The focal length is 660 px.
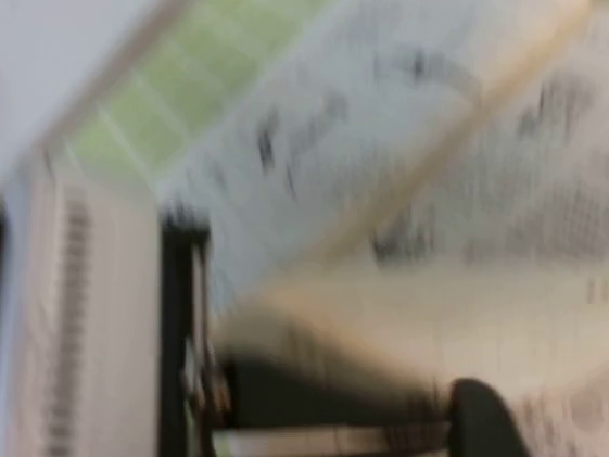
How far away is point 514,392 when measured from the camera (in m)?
0.231

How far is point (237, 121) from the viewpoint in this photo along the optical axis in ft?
1.435

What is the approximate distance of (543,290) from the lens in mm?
246

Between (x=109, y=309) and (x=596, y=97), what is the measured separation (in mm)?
243

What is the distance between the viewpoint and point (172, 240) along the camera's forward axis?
0.194 metres

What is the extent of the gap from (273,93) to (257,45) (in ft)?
0.220

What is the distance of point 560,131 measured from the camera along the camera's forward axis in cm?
28.1

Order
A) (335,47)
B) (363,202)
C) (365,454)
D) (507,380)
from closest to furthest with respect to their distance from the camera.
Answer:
1. (365,454)
2. (507,380)
3. (363,202)
4. (335,47)

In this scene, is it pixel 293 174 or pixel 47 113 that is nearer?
pixel 293 174

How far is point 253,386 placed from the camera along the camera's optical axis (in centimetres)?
17.7

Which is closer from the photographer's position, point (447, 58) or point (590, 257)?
point (590, 257)

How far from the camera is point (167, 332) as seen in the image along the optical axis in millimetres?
183

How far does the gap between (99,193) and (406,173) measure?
212 millimetres

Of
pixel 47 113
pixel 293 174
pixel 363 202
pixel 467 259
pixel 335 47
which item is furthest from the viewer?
pixel 47 113

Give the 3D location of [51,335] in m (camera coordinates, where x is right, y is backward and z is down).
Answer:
(-0.039, -0.102, 0.017)

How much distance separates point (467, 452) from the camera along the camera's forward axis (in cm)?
8.8

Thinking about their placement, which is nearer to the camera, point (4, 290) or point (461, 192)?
point (4, 290)

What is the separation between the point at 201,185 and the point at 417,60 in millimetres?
156

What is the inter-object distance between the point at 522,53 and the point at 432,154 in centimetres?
5.8

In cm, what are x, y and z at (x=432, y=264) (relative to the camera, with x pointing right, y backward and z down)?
(5.4, -27.9, 1.5)

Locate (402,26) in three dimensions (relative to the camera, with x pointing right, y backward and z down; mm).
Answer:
(55, -379, -114)

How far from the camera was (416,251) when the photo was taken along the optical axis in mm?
287

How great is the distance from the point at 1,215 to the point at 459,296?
0.193m
